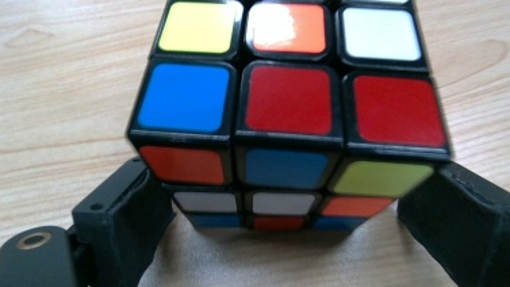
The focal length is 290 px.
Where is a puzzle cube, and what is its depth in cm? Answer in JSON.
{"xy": [287, 114], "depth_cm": 4.8}
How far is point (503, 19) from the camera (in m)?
0.145
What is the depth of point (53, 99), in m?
0.125
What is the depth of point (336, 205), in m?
0.066
